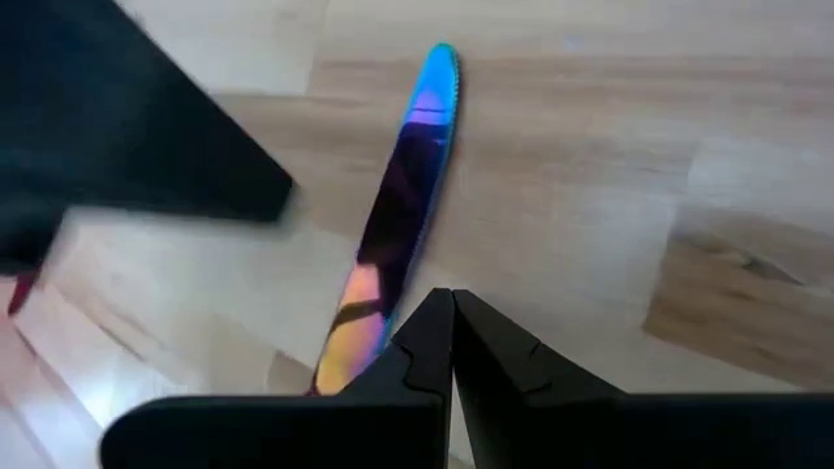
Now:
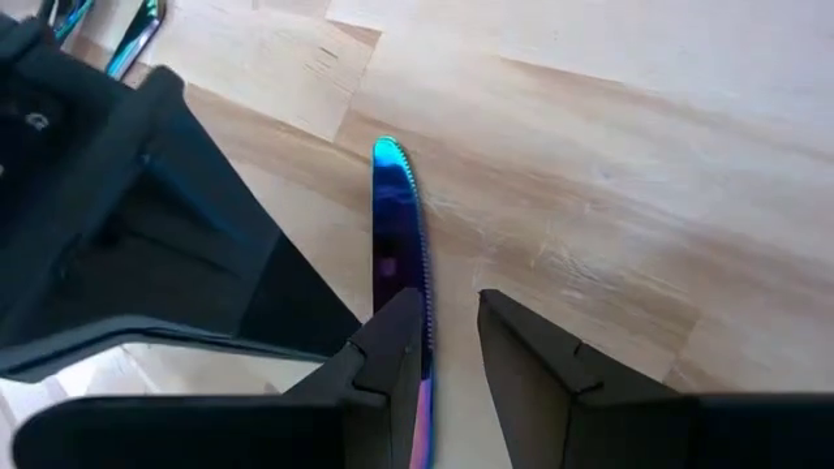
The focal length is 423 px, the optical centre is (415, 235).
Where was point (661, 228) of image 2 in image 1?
[644, 72]
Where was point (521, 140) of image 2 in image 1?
[486, 32]
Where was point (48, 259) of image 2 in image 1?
moved
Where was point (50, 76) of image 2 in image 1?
moved
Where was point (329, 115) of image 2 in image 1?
[298, 71]
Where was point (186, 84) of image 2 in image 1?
hidden
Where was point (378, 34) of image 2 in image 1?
out of view
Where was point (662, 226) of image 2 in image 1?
[645, 69]
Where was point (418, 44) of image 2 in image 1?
out of view
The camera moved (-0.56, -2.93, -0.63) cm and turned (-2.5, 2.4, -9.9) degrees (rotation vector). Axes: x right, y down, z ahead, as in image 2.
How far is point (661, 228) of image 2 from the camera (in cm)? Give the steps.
Match in image 1: (644, 72)
Lens distortion: small
Corrected for the turn = (644, 72) rotated by (2.5, -2.4, 9.9) degrees = (651, 95)
Shift in y = 95 - 228 = -133 px
Pixels from centre = 95 - 235 = -140 px
Depth = (focal length * move down - pixels from centre * move ahead) / shift = (423 * (-2.93) - (-140) * (-0.63)) / (-133) = (-1239.39 - 88.2) / (-133) = -1327.59 / (-133) = 10.0 cm
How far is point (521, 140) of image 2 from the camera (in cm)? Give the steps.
Match in image 1: (486, 32)
Lens distortion: small
Corrected for the turn = (486, 32) rotated by (2.5, -2.4, 9.9) degrees = (505, 25)
Shift in y = 25 - 140 = -115 px
Pixels from centre = 25 - 235 = -210 px
Depth = (focal length * move down - pixels from centre * move ahead) / shift = (423 * (-2.93) - (-210) * (-0.63)) / (-115) = (-1239.39 - 132.3) / (-115) = -1371.69 / (-115) = 11.9 cm
